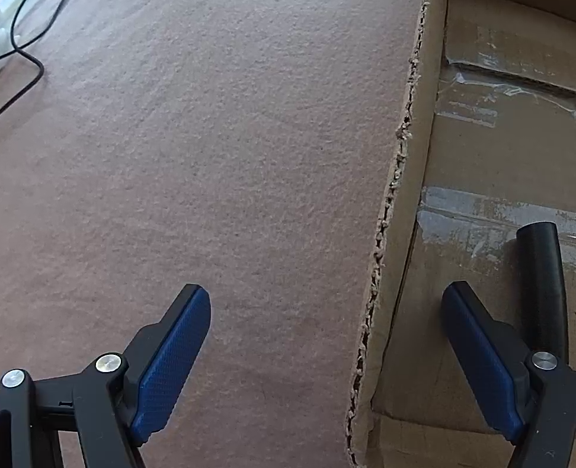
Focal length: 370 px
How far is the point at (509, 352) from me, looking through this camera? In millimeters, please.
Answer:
Approx. 75 mm.
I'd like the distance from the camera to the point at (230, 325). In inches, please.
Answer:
Approx. 5.5 in.
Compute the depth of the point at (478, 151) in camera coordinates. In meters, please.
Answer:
Approx. 0.140 m.
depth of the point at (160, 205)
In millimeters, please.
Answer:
Approx. 162 mm.
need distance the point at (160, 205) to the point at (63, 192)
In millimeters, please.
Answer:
Approx. 69 mm.
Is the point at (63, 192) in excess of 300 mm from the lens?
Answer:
No.
